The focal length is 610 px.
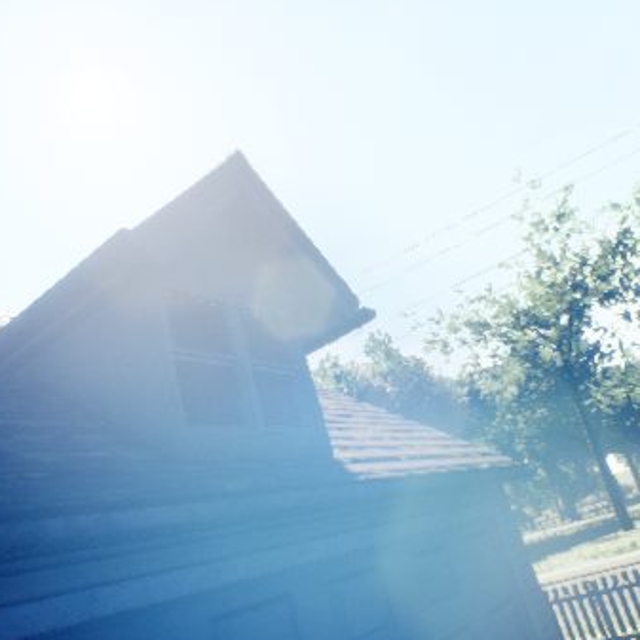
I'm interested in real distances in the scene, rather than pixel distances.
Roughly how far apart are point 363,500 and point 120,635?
100.0 inches

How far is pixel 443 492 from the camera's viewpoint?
761 cm

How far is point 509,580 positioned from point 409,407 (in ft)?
181

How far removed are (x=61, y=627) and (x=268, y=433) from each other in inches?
106

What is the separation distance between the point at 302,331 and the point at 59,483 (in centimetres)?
400

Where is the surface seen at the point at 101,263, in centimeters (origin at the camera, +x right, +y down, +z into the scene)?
(-166, -42, 474)

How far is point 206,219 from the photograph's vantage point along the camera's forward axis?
570 cm

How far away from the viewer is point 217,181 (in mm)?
5977

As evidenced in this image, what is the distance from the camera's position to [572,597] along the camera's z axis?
1095 cm

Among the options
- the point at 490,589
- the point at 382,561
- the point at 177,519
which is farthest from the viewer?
the point at 490,589

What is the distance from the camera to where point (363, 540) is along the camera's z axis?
5.88m

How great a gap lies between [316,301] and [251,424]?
199 centimetres

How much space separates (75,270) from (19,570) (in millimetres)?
2340

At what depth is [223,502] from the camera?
162 inches

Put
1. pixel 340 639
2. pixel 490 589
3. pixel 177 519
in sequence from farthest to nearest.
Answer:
pixel 490 589 > pixel 340 639 > pixel 177 519

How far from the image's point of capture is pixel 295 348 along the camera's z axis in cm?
684

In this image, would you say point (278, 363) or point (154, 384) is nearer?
point (154, 384)

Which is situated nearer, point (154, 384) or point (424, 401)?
point (154, 384)

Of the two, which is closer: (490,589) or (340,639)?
(340,639)

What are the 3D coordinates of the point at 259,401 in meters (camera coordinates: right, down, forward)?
(-0.59, 0.82, 5.92)

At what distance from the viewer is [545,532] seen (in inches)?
2815

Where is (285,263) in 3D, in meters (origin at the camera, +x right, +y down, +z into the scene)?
(-0.38, -0.63, 7.03)

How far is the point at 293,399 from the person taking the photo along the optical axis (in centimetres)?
672
